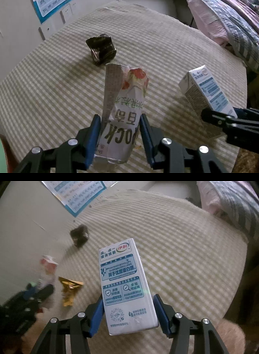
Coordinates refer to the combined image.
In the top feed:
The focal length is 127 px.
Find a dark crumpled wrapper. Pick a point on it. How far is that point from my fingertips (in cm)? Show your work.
Where the fingertips would meet: at (119, 119), depth ≈ 13.1 cm
Dark crumpled wrapper: at (101, 48), depth ≈ 23.5 cm
Ahead = object depth - fingertip depth = 23.5 - 13.1 = 10.4 cm
Right of the fingertips ≈ -3.5 cm
Down from the fingertips ≈ -10.6 cm
Distance = √(ahead² + right² + down²) = √(10.4² + (-3.5)² + (-10.6)²) = 15.3 cm
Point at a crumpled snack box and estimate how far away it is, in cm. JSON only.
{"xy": [124, 115], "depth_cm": 10.2}
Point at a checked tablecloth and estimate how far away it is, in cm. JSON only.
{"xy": [49, 88], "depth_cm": 21.7}
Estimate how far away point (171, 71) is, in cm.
23.7
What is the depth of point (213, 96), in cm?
14.8
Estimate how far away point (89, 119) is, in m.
0.189
